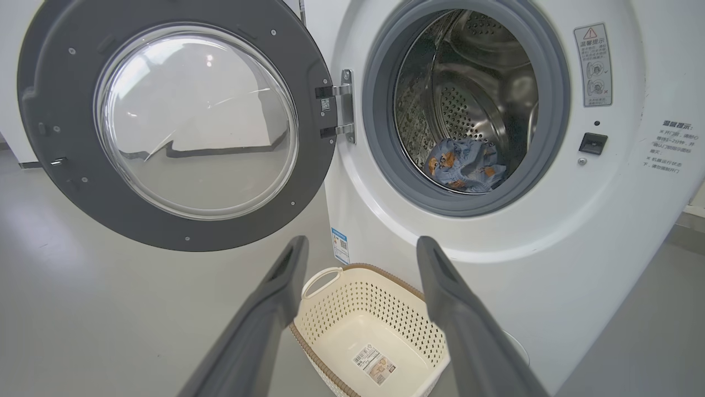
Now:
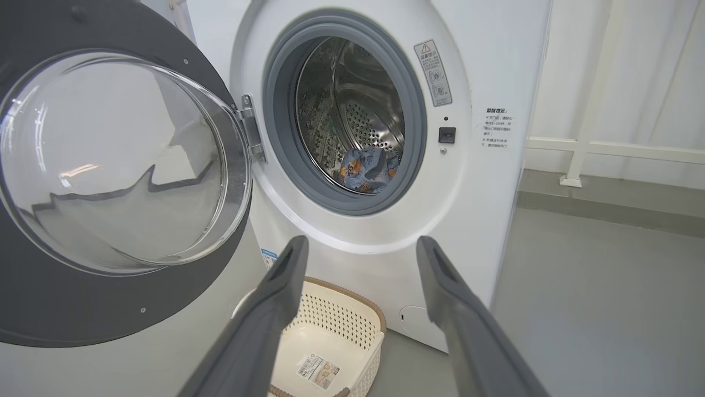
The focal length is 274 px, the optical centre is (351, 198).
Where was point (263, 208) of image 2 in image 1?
[338, 188]
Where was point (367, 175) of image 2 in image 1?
[462, 171]
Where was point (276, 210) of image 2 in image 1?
[355, 193]
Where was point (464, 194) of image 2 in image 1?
[599, 218]
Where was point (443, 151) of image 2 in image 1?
[581, 162]
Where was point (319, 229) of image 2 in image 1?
[398, 222]
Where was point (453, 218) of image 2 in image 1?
[575, 242]
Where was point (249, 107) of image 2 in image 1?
[348, 83]
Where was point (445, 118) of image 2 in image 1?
[595, 122]
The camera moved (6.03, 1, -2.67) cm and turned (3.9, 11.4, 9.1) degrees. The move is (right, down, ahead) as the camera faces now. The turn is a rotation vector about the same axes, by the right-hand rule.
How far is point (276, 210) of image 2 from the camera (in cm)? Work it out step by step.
Match in image 1: (355, 193)
Lens distortion: small
Corrected for the turn = (355, 193) rotated by (-3.9, -11.4, -9.1) degrees = (301, 216)
Shift in x = 301 − 276 = 25 px
Pixels from centre = 301 − 351 = -50 px
Depth = (focal length × move right − pixels from centre × move ahead) ÷ shift = (274 × 6.03 − (-50) × (-2.67)) ÷ 25 = (1652.22 − 133.5) ÷ 25 = 1518.72 ÷ 25 = 60.7 cm
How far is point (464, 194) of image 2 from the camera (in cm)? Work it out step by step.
Match in image 1: (599, 218)
Lens distortion: too large to triangulate
Estimated depth ≈ 36.4 cm
